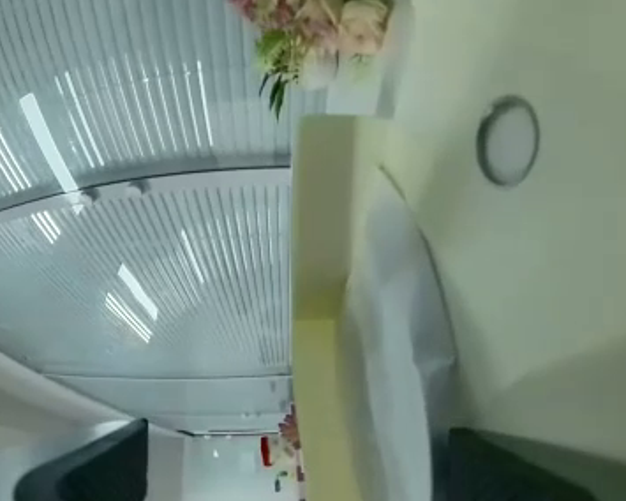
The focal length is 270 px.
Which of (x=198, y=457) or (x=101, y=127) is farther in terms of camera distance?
(x=198, y=457)

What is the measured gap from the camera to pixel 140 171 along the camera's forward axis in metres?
0.438

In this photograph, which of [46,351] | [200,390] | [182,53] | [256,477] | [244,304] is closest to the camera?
[182,53]

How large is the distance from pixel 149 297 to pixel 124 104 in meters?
0.543

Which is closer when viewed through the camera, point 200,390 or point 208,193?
point 208,193

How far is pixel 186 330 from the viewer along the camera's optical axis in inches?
33.41

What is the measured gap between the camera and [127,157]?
0.413 meters

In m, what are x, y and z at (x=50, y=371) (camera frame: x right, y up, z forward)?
(-1.581, -0.669, 1.064)

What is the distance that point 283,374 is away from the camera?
124.9 cm

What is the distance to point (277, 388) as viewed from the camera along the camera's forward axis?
1.412m

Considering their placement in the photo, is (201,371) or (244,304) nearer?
(244,304)

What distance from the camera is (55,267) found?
0.546m

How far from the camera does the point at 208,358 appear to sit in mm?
1043

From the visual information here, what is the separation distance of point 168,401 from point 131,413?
2.831 ft

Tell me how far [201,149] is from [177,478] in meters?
4.363

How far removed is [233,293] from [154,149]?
442mm

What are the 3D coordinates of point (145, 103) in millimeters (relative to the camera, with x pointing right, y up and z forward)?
(-256, 241, 357)

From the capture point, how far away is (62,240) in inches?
19.54

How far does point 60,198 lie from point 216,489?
4139 millimetres

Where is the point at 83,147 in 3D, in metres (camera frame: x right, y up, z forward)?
(-0.401, 0.201, 0.376)

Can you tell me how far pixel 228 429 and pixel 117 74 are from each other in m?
3.607

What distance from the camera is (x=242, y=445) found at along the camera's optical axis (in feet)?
10.183

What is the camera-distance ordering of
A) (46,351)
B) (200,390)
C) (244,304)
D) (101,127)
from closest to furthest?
1. (101,127)
2. (244,304)
3. (46,351)
4. (200,390)
